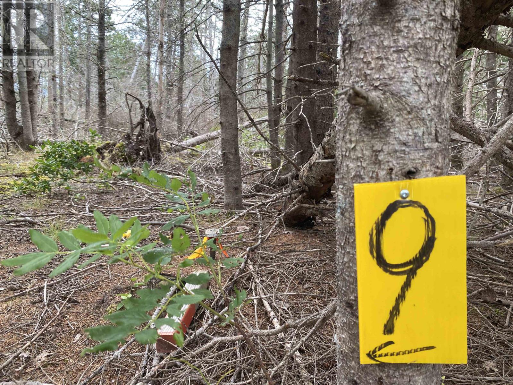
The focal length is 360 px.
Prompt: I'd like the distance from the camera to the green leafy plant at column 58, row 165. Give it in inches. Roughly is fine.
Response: 178 in

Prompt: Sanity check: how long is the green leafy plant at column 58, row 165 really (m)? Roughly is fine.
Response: 1.25 m

